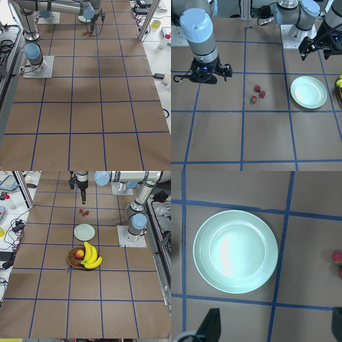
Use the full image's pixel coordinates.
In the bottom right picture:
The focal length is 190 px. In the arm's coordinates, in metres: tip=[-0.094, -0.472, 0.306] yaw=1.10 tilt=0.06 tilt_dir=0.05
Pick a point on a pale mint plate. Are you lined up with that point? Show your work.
Pale mint plate: at (235, 250)
Where the gripper would land: (265, 250)
Gap right in the picture ≈ -0.073 m
Gap up in the picture ≈ 0.000 m
Picture right, in the arm's axes = (cos(yaw), sin(yaw)) = (cos(1.10), sin(1.10)) = (0.454, 0.891)
Picture up, in the arm's axes = (-sin(yaw), cos(yaw)) = (-0.891, 0.454)
Move = gap right * picture right + gap up * picture up = -0.073 * (0.454, 0.891) + 0.000 * (-0.891, 0.454) = (-0.033, -0.065) m
Goal = tip + move = (-0.094, -0.472) + (-0.033, -0.065) = (-0.127, -0.537) m
Distance to move = sqrt((-0.033)^2 + (-0.065)^2) = 0.073 m
Lined up (within 0.02 m)? 0.073 >= 0.02, so no
